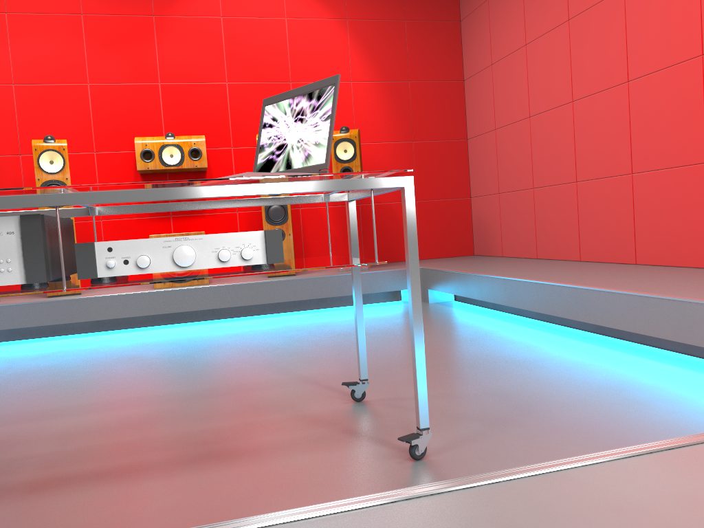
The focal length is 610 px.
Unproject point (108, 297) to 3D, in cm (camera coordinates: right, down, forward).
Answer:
(-153, 21, 382)

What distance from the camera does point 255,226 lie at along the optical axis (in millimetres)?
4818

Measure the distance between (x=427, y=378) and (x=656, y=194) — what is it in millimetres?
1816

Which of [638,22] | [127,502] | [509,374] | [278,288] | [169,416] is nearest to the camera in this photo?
[127,502]

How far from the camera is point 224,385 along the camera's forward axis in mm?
2325

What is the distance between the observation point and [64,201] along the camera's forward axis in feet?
4.05

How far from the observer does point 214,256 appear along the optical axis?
53.4 inches

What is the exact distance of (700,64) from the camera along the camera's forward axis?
112 inches

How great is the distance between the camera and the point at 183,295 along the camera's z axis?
393 centimetres

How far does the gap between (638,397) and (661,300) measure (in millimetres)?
472

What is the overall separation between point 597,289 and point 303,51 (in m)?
3.30

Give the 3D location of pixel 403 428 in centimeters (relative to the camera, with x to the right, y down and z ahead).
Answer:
(14, 46, 169)

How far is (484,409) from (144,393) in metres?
1.27

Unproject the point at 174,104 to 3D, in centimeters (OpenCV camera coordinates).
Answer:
(-135, -121, 463)

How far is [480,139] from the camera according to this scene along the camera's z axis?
5.02m

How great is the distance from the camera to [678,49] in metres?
2.97

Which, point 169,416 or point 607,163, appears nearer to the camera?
point 169,416

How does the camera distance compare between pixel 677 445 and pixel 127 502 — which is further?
pixel 127 502

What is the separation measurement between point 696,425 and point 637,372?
0.56 m

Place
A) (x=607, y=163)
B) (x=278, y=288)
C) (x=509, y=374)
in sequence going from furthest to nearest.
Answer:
(x=278, y=288)
(x=607, y=163)
(x=509, y=374)

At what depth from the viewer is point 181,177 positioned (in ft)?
15.3

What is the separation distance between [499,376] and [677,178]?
163 cm

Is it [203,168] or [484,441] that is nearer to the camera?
[484,441]
